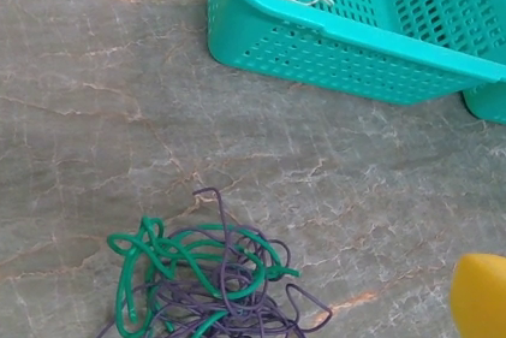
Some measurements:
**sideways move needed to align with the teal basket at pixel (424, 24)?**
The lateral move that lines the hand up with the teal basket at pixel (424, 24) is 18.7 cm to the right.

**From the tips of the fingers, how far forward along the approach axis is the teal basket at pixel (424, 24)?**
The remaining forward travel before the fingers are even with the teal basket at pixel (424, 24) is 35.3 cm.

